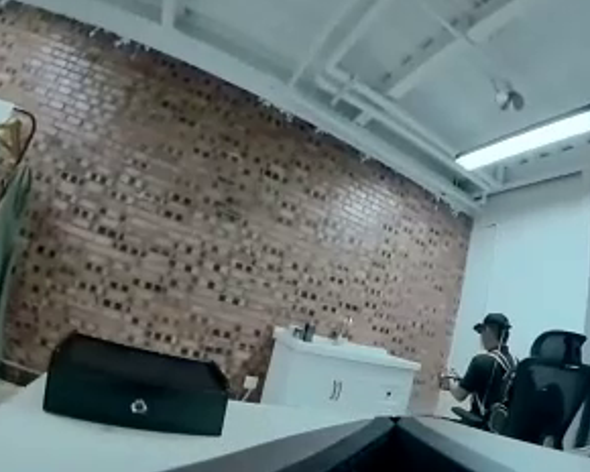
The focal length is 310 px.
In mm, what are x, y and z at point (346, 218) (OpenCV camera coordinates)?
(422, -149, 2537)

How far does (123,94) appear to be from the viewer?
211.6 centimetres

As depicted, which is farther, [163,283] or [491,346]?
[163,283]

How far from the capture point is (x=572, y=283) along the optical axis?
5.773 feet

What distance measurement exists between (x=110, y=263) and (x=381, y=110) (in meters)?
2.22

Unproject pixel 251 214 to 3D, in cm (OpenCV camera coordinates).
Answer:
(-31.7, -15.5, 229.5)

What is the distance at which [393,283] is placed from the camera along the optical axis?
2600mm

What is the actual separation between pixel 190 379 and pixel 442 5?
2.22 meters

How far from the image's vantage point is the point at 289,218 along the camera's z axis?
2.38 m

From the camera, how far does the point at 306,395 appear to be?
5.725 feet

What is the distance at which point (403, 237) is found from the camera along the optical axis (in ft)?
8.86

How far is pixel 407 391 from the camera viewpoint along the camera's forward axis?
196.0cm

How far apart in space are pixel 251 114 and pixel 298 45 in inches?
26.22

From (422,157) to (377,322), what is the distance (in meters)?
1.69

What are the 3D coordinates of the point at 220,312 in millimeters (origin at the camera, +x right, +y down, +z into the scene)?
(-522, 512, 2125)

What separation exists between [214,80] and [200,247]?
4.172 ft

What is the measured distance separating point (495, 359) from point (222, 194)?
2069 mm

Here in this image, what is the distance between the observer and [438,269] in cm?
278.9

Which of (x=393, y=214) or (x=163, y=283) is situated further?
(x=393, y=214)

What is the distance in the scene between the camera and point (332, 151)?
2.59 meters

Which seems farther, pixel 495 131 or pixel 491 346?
pixel 495 131
